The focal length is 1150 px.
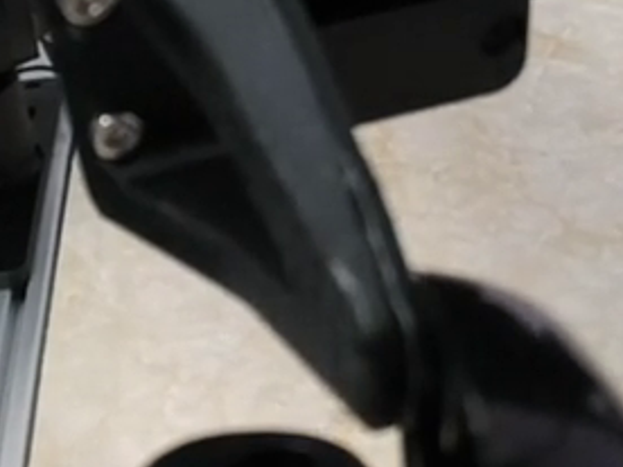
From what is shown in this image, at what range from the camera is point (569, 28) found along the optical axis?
2.423ft

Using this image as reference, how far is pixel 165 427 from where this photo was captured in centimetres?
49.1

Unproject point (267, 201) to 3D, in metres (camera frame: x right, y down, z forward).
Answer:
(-0.004, -0.003, 0.106)

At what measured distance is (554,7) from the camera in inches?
30.02

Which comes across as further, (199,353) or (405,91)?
(199,353)

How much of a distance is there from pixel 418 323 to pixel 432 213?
0.50 meters

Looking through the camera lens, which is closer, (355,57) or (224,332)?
(355,57)

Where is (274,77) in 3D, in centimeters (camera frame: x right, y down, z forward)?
(-0.3, -1.4, 10.3)

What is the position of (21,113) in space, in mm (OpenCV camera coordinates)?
(-159, -65, 615)

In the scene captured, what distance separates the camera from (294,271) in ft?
0.35

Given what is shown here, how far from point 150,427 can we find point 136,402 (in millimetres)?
16

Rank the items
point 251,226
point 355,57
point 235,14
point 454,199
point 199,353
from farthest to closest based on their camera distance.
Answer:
point 454,199 > point 199,353 > point 355,57 > point 251,226 > point 235,14

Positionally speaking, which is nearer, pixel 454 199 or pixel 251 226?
pixel 251 226

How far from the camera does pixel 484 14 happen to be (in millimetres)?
167

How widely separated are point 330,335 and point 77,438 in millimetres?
408

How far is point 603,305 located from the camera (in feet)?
1.73

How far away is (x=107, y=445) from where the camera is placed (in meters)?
0.48

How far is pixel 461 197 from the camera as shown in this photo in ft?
1.98

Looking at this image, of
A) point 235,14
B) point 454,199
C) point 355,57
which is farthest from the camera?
point 454,199

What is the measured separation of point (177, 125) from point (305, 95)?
0.05 meters

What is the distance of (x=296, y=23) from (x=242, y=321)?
17.25 inches

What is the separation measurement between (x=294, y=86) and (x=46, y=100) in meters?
0.61

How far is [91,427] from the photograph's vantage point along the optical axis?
49.2 centimetres
